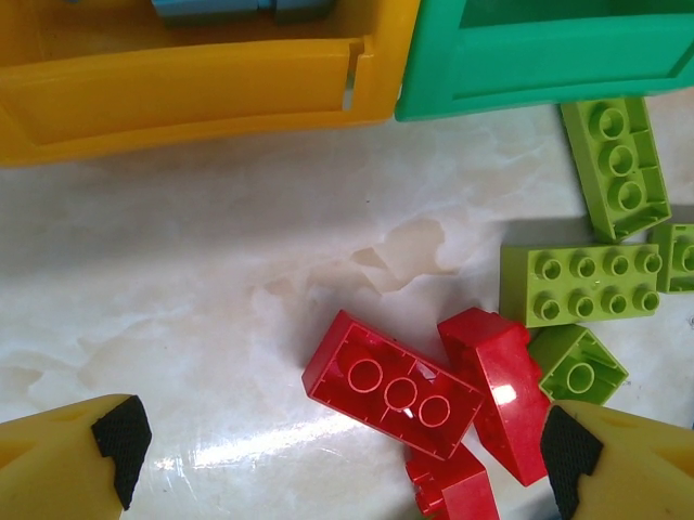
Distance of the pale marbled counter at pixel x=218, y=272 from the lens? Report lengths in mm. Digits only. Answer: 161
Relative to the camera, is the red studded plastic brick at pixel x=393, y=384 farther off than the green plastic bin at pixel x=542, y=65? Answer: yes
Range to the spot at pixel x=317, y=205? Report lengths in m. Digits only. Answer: 0.166
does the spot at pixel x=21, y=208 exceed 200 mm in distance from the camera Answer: no
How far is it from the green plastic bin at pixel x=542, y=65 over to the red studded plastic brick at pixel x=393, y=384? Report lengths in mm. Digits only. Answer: 122
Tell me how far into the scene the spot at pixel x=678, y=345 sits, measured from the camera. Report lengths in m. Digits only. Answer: 0.212
